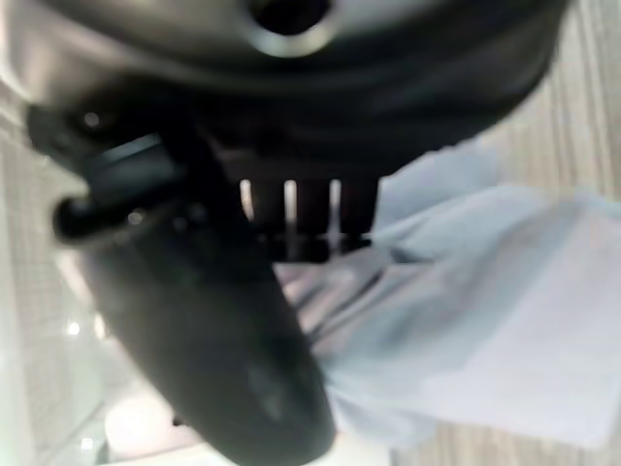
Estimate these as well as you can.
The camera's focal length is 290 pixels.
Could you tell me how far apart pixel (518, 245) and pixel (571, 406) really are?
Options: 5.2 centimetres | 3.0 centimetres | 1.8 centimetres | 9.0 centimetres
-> 5.2 centimetres
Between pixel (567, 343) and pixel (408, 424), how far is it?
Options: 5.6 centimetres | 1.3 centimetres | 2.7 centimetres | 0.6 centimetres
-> 5.6 centimetres
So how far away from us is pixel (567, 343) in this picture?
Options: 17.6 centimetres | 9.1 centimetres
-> 9.1 centimetres
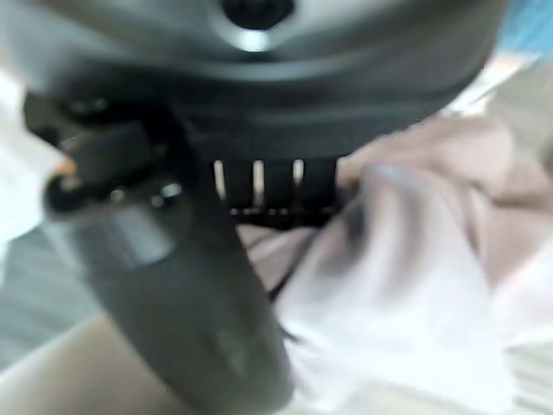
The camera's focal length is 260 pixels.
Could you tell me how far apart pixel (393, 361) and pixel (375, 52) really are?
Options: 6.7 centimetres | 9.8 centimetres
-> 9.8 centimetres
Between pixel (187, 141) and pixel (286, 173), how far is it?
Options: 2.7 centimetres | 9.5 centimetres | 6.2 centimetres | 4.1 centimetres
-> 4.1 centimetres
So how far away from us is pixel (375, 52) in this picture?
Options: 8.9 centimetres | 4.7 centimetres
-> 4.7 centimetres
